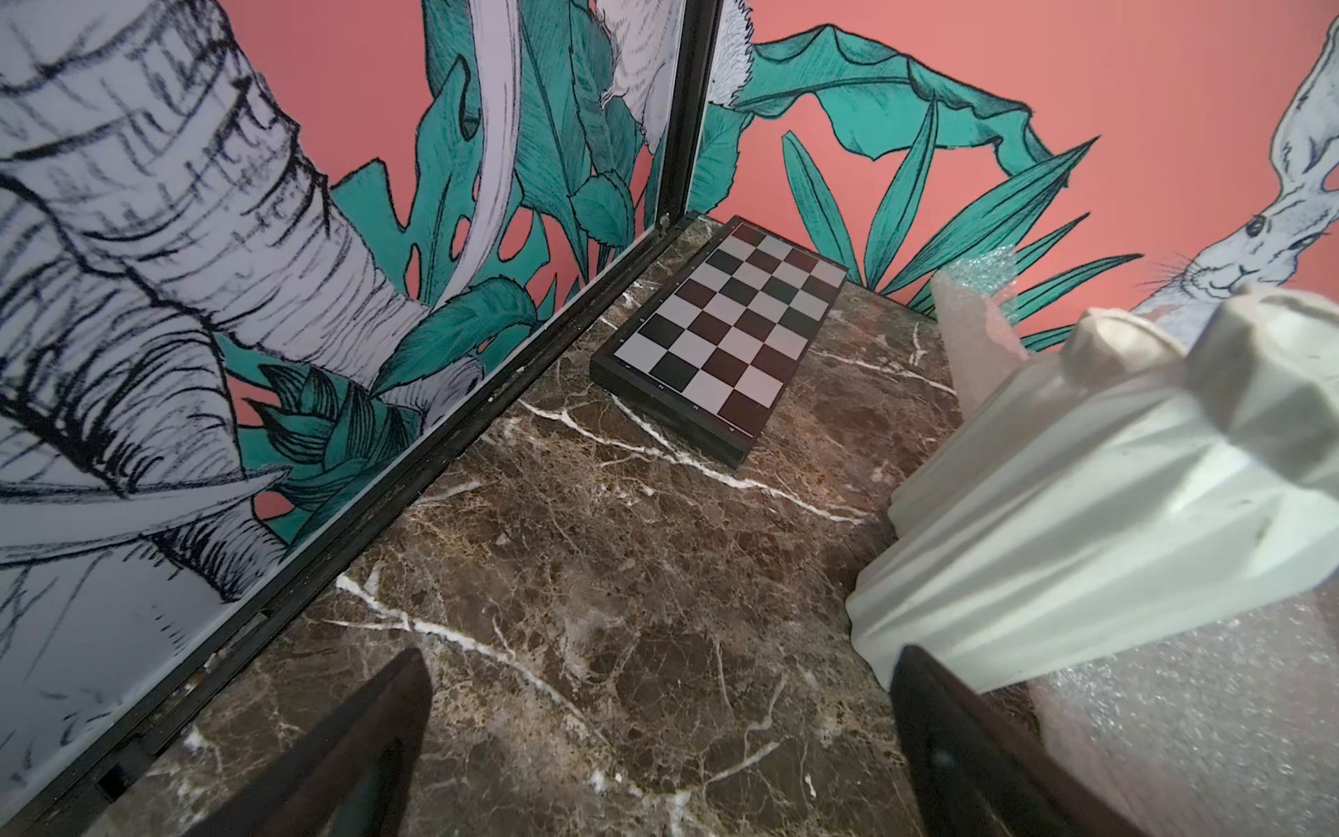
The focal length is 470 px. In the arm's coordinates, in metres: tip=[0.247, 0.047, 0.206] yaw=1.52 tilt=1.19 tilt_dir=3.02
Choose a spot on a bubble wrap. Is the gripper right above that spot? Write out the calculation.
Bubble wrap: pixel (1192, 725)
Spot straight below the gripper: (594, 773)
Offset right in the image ≈ 0.381 m
Offset up in the image ≈ 0.027 m
Image right, in the arm's axes = (cos(yaw), sin(yaw)) = (cos(1.52), sin(1.52)) = (0.051, 0.999)
Image up, in the arm's axes = (-sin(yaw), cos(yaw)) = (-0.999, 0.051)
Move = offset right × image right + offset up × image up = 0.381 × (0.051, 0.999) + 0.027 × (-0.999, 0.051) = (-0.008, 0.382) m
Goal = tip + move = (0.247, 0.047) + (-0.008, 0.382) = (0.239, 0.429) m
Length of the move = √((-0.008)² + 0.382²) = 0.382 m
Lined up (within 0.02 m)? 0.382 ≥ 0.02, so no
